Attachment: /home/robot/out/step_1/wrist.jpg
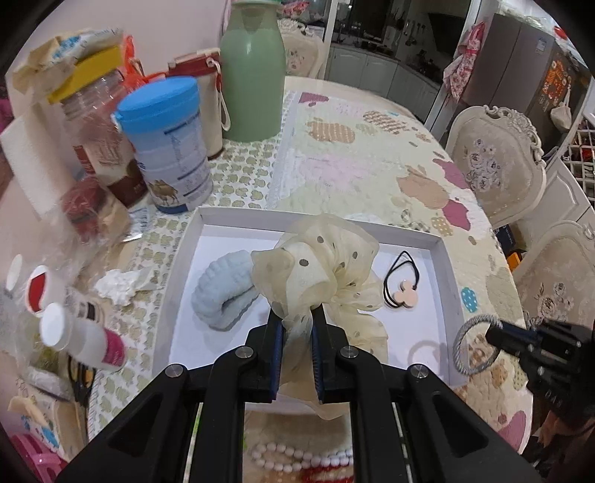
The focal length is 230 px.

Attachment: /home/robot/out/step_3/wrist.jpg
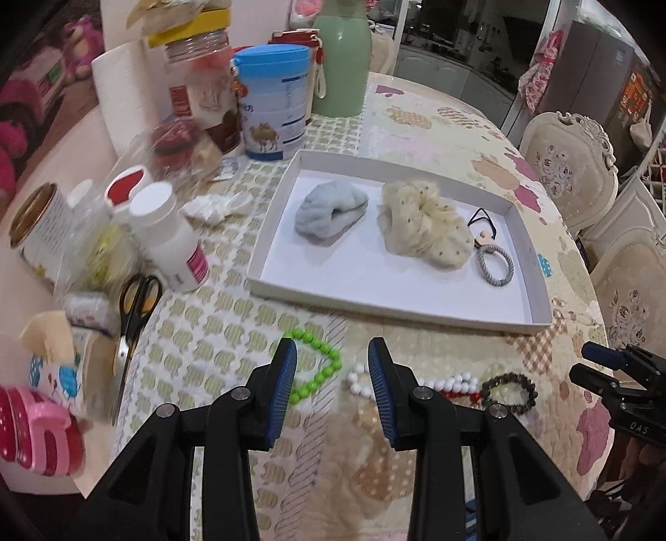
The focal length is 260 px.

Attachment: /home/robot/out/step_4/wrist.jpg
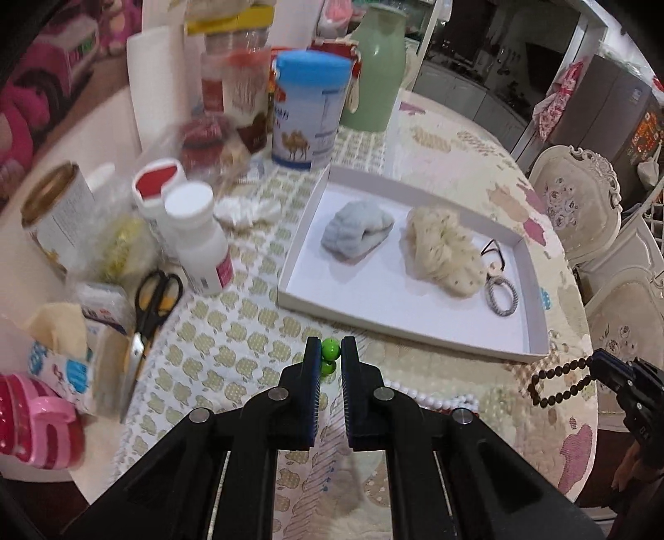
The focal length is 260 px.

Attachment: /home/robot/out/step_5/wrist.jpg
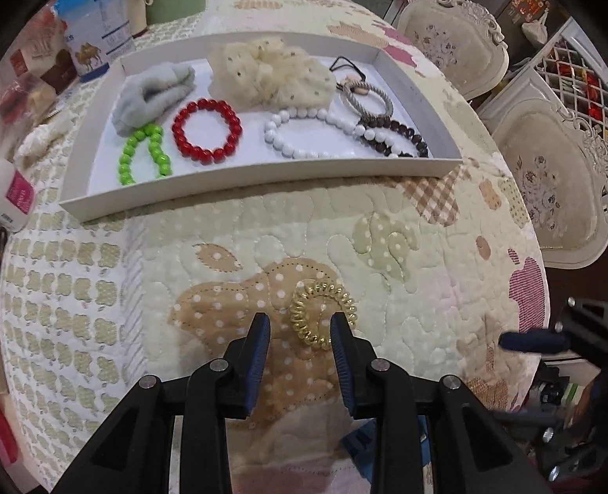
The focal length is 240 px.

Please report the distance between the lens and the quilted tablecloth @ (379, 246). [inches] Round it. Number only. 7
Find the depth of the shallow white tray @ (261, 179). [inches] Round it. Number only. 6
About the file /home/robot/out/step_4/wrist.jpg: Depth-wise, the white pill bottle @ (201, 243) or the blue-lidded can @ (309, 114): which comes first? white pill bottle
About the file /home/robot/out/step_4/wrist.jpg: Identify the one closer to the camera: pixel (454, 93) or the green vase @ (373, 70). green vase @ (373, 70)
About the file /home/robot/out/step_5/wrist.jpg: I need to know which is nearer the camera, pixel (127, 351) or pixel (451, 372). pixel (127, 351)
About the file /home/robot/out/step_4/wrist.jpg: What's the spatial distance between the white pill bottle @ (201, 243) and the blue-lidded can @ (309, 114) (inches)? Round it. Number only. 9
